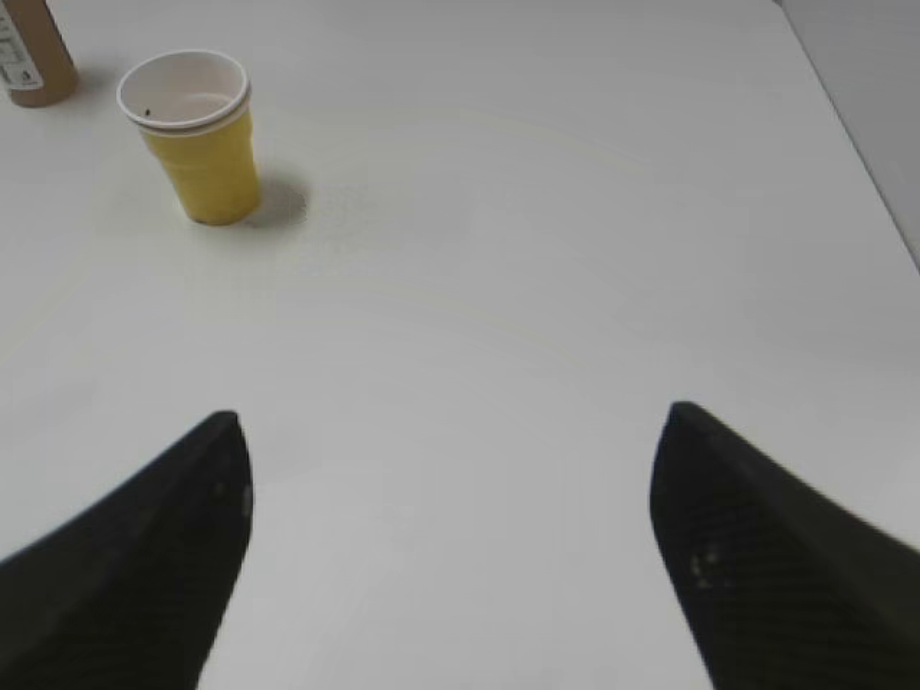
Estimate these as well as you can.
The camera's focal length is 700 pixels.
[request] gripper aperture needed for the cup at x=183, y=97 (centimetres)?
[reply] 5.8
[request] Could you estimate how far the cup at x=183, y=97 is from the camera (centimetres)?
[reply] 42.8
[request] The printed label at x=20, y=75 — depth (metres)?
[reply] 0.491
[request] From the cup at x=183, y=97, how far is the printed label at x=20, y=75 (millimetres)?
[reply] 155
